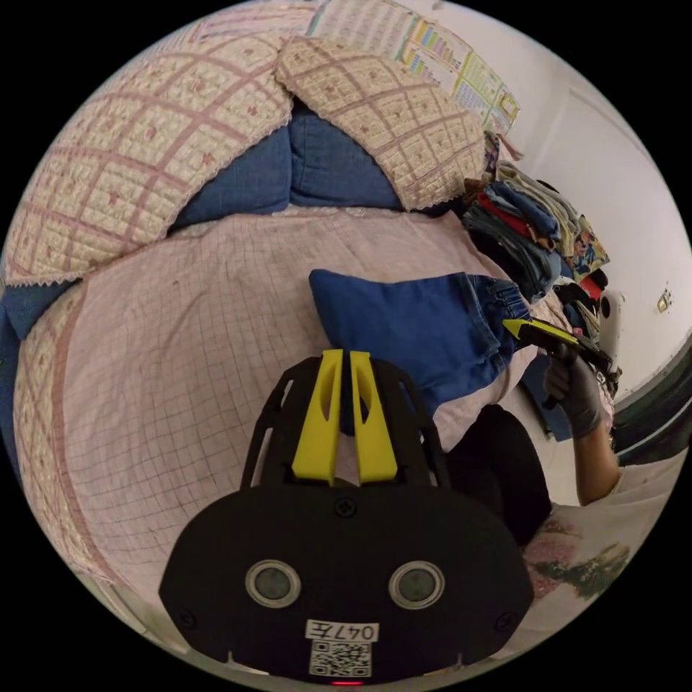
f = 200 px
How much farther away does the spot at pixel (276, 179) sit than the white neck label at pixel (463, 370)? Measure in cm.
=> White neck label not visible.
